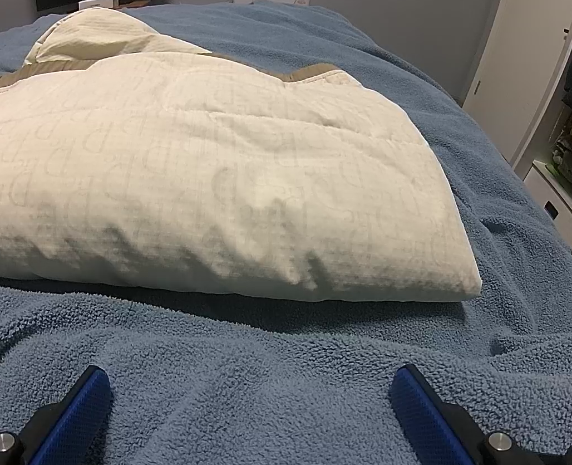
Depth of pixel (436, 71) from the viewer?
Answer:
222.9 cm.
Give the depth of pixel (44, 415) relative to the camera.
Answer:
7.1 cm.
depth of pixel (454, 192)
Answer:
34.2 cm.
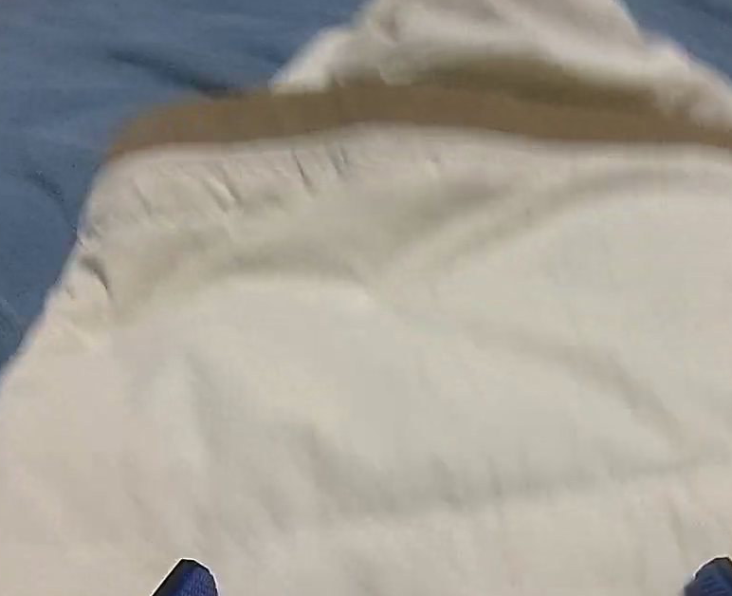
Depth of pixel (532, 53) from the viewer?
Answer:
21.6 cm.
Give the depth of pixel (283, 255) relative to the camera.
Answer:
19.3 cm.
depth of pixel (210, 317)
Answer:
18.2 cm.
